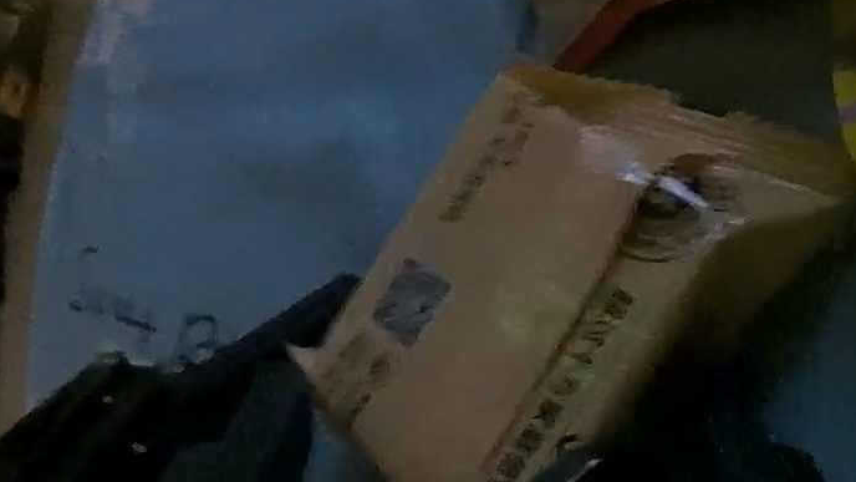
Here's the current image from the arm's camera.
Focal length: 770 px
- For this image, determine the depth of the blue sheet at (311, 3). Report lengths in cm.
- ~22.8 centimetres.
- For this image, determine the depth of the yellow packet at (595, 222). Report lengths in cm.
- ~10.9 centimetres.
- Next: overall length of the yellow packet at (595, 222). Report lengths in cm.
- ~7.5 centimetres.
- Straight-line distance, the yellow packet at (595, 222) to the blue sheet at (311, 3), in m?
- ~0.151 metres.
